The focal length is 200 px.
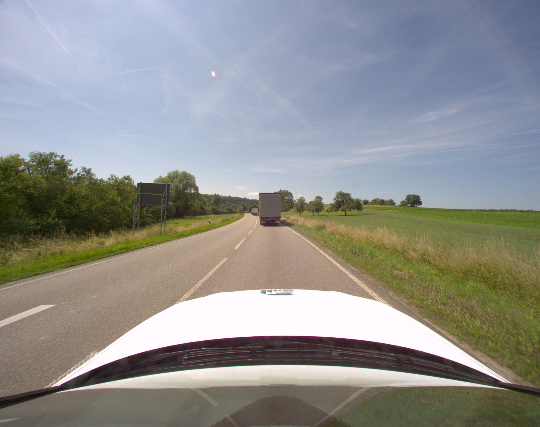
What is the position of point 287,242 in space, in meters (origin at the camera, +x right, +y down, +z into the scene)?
(0.95, 1.48, 10.62)

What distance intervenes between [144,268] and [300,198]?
187ft

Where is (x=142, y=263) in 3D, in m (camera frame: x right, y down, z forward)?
(-3.96, 1.55, 6.46)

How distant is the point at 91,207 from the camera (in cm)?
1683

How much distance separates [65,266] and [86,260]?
80cm

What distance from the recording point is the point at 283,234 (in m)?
15.0

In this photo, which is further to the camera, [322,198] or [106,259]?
[322,198]

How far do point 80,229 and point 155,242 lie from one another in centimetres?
975

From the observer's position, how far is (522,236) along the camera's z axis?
14510mm

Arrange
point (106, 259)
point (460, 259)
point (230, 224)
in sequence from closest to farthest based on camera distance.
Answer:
point (460, 259)
point (106, 259)
point (230, 224)

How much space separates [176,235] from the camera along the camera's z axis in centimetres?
1390

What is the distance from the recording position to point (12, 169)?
36.9 feet

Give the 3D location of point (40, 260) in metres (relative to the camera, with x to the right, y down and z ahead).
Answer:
(-7.01, 1.42, 6.40)

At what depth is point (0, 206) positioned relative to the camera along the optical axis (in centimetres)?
1102

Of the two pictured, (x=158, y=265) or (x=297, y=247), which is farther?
(x=297, y=247)

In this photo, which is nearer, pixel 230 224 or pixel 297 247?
pixel 297 247

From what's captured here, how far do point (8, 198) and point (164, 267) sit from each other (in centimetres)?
1131

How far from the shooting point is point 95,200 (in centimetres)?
1658

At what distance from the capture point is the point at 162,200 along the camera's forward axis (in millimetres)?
14358

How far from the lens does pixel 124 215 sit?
74.5ft

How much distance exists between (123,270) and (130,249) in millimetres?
3865

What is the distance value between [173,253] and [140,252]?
1591mm

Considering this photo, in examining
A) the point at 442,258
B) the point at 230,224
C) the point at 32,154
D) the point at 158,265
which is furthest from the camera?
the point at 230,224
